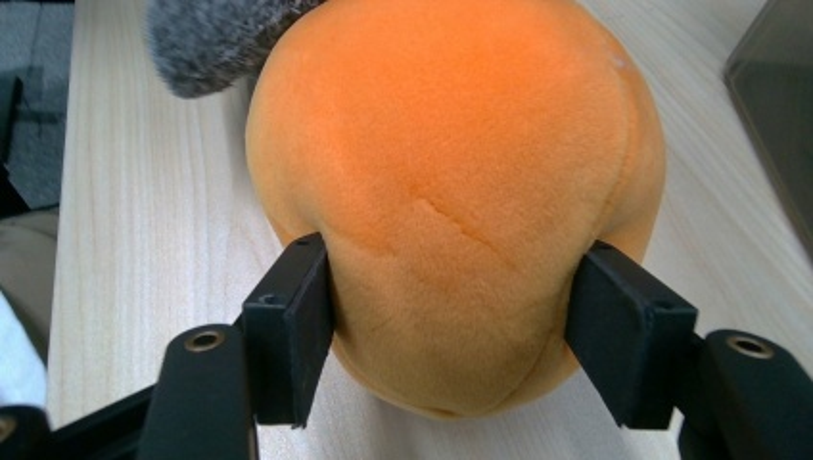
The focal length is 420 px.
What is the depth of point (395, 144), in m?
0.082
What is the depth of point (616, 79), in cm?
8.1
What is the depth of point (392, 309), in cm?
8.2
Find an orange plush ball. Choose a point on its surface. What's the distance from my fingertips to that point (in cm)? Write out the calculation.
Where the fingertips would meet: at (439, 254), depth ≈ 11.2 cm
Orange plush ball: at (453, 138), depth ≈ 8.1 cm
Forward = object depth − fingertip depth = 8.1 − 11.2 = -3.1 cm
Right of the fingertips ≈ 0.0 cm
Down from the fingertips ≈ -2.4 cm
Distance = √(forward² + right² + down²) = √((-3.1)² + 0.0² + (-2.4)²) = 3.9 cm
